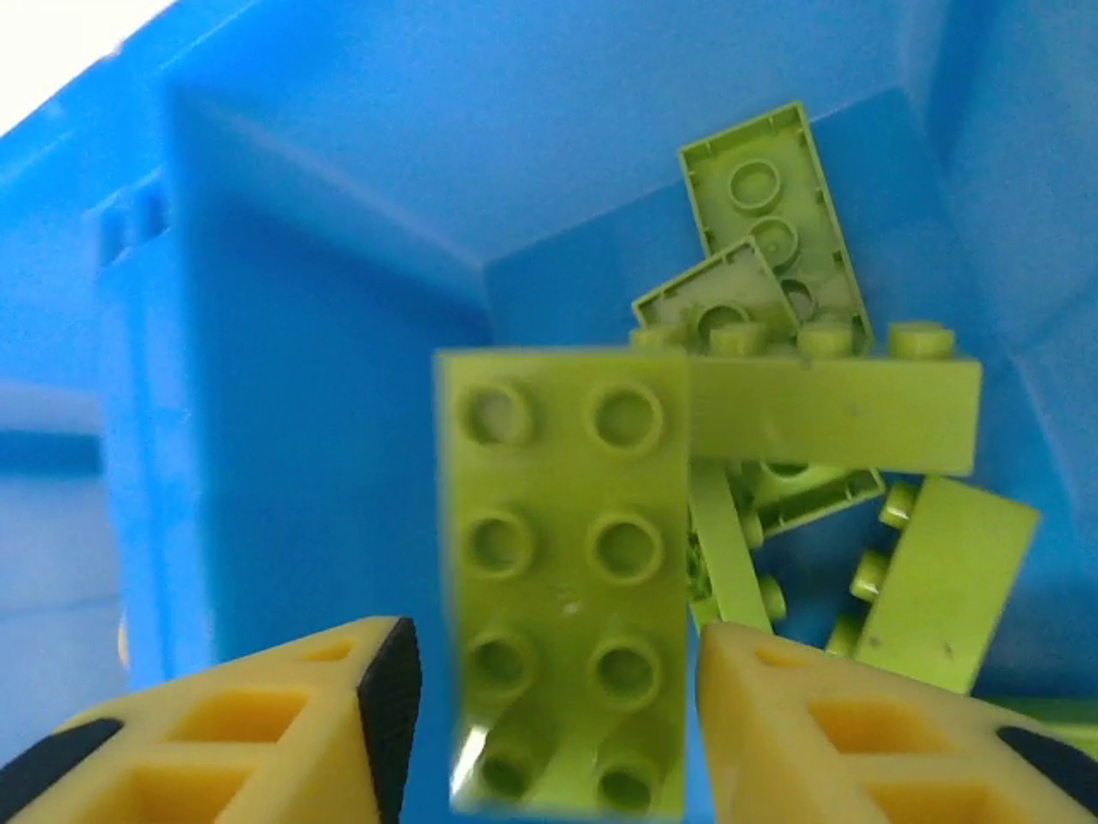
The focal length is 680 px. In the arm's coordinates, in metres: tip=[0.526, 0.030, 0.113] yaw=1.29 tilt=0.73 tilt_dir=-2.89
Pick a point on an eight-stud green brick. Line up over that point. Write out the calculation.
Eight-stud green brick: at (558, 550)
Going straight down, the gripper lands at: (555, 653)
Gap right in the picture ≈ 0.003 m
Gap up in the picture ≈ 0.014 m
Picture right, in the arm's axes = (cos(yaw), sin(yaw)) = (cos(1.29), sin(1.29)) = (0.277, 0.961)
Picture up, in the arm's axes = (-sin(yaw), cos(yaw)) = (-0.961, 0.277)
Move = gap right × picture right + gap up × picture up = 0.003 × (0.277, 0.961) + 0.014 × (-0.961, 0.277) = (-0.013, 0.007) m
New position = tip + move = (0.526, 0.030) + (-0.013, 0.007) = (0.513, 0.037) m
Length of the move = √((-0.013)² + 0.007²) = 0.015 m
Lined up before the move (within 0.02 m)? 0.015 < 0.02, so yes
